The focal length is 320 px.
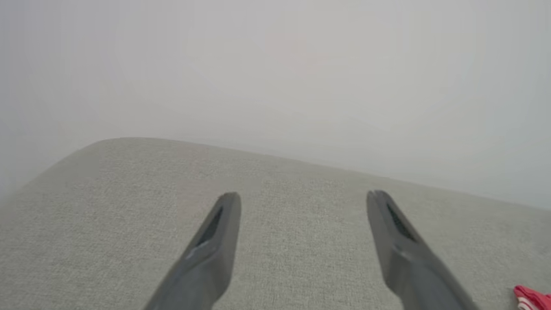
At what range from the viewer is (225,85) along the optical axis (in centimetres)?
56.0

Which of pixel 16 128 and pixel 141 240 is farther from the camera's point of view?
pixel 16 128

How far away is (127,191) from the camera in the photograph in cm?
35.8

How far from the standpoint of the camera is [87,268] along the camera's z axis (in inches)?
10.23

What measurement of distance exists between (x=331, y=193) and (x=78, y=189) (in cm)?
27.8

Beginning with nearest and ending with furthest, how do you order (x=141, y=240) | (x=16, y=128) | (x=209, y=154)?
(x=141, y=240), (x=209, y=154), (x=16, y=128)

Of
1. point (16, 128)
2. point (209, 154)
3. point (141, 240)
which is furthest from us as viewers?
point (16, 128)

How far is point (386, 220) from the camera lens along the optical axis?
0.268 feet

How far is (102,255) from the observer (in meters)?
0.273

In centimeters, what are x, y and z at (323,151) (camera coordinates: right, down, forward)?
(9.1, -0.7, 60.2)

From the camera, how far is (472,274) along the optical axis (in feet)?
0.909

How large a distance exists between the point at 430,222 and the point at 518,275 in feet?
0.307

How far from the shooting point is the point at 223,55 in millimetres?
535

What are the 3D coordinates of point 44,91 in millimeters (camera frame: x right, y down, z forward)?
(-411, -114, 592)

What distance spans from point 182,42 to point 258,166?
263mm

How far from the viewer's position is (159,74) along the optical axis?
1.847ft

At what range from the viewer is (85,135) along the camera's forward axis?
2.060 ft

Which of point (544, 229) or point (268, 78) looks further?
point (268, 78)

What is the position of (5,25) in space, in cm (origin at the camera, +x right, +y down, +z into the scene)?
(-44.5, -21.4, 54.3)

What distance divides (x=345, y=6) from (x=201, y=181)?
338 mm

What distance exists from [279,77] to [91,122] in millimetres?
361

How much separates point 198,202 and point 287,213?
0.095 m

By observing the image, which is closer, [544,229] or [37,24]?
[544,229]
